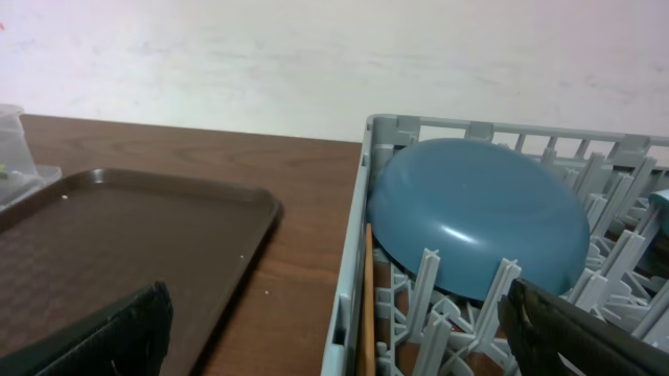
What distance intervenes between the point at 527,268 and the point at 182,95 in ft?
1.975

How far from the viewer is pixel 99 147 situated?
0.561 meters

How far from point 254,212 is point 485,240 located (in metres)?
0.267

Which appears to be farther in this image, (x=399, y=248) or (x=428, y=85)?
(x=428, y=85)

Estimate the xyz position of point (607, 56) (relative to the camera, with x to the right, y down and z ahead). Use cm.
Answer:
(40.1, -18.8, 48.8)

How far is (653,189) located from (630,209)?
0.043 meters

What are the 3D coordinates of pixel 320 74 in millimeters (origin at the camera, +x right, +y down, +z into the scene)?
(-18, -185, 562)

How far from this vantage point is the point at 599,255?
352 mm

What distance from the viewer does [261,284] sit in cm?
32.0

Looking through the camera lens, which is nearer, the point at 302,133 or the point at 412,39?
the point at 412,39

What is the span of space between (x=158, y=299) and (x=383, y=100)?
0.524m

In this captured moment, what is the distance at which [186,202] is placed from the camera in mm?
431

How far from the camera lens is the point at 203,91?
60.8 cm

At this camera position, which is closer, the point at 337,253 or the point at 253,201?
the point at 337,253

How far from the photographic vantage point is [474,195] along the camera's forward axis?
0.280 meters

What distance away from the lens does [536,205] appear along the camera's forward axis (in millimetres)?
274

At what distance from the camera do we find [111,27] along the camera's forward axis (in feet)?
1.893

